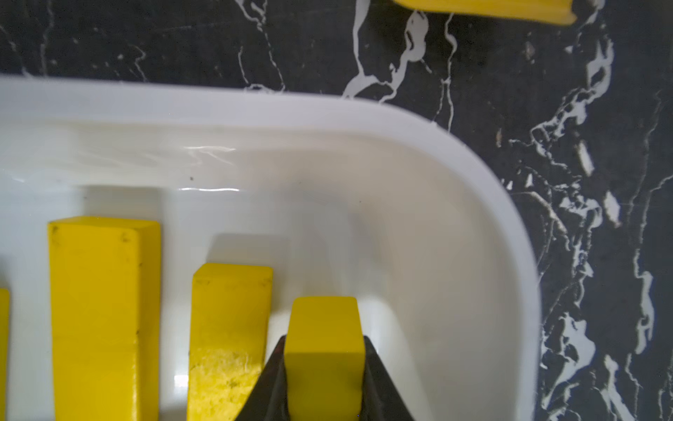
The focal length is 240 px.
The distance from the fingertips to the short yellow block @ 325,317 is 1.9 cm.
